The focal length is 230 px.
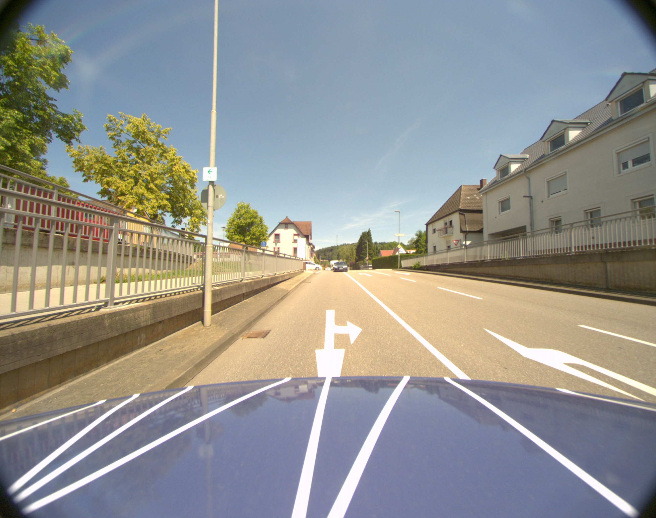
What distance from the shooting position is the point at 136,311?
3790mm

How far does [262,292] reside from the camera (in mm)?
10051

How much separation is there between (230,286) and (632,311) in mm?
11700

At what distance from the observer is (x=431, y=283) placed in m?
14.0

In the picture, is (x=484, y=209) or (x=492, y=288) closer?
(x=492, y=288)

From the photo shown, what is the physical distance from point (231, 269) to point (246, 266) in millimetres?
1177

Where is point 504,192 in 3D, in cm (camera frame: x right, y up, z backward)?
(1583, 625, -2085)

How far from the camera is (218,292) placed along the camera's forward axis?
20.5 feet

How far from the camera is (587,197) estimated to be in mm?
14251

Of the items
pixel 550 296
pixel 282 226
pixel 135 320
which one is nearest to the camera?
pixel 135 320

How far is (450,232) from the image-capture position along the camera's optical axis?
2914 centimetres

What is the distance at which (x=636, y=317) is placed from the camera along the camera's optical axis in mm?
5651

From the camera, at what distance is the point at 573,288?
30.1 ft

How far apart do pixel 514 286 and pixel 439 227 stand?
23.2m

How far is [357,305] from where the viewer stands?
26.2ft

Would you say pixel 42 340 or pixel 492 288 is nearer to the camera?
pixel 42 340

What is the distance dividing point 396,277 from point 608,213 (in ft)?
41.2

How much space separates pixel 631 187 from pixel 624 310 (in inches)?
440

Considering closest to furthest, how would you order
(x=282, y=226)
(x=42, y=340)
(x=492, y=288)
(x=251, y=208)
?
1. (x=42, y=340)
2. (x=492, y=288)
3. (x=251, y=208)
4. (x=282, y=226)

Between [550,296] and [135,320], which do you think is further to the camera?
[550,296]

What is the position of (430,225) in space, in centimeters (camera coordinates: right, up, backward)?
(1525, 539, -3470)

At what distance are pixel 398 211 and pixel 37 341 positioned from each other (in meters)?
33.8

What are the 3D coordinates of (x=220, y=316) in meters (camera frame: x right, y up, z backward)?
(-2.91, -1.45, -6.13)
